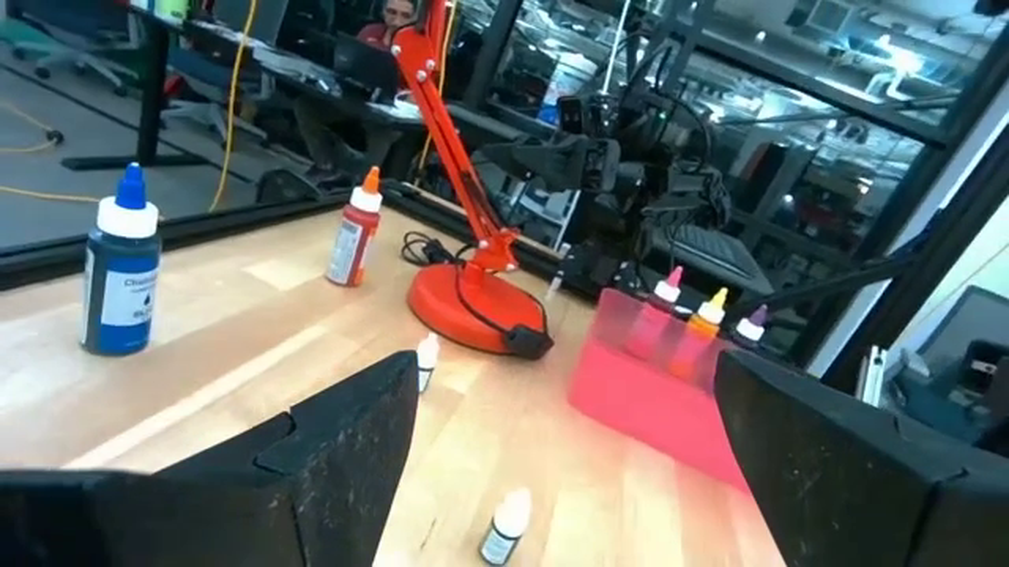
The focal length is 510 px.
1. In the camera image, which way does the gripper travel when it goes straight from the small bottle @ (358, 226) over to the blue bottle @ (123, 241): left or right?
Left.
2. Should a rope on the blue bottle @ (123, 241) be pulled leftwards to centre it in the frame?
No.
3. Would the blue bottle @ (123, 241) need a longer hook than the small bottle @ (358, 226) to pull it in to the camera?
No.
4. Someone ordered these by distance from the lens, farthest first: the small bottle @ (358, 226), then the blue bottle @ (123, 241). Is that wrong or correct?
Correct.
